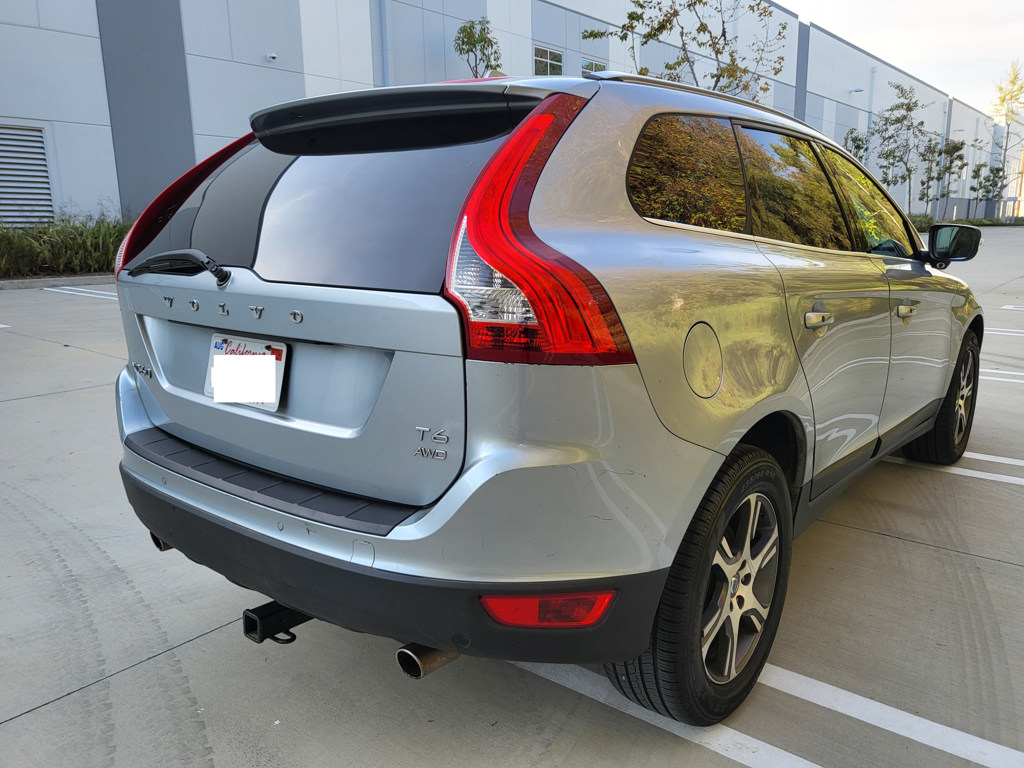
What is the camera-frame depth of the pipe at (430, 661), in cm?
162.3
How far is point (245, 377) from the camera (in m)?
1.77
